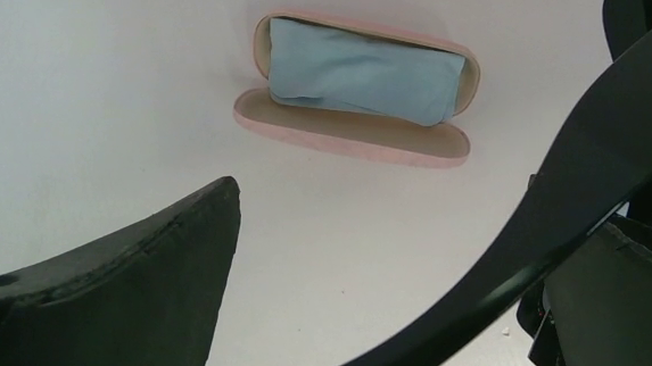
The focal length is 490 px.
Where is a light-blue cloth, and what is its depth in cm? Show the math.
Location: (338, 71)
Edge pixels: (271, 58), (456, 95)
Size in pixels = √((456 − 271)² + (95 − 58)²) = 189 px
True size ≈ 13.5 cm
Distance = focal length × true size / size in pixels = 490 × 13.5 / 189 = 35.0 cm
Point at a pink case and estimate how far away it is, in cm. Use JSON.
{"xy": [348, 133], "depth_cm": 31.6}
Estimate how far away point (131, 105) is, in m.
0.350
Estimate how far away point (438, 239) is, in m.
0.352
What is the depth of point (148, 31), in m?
0.363
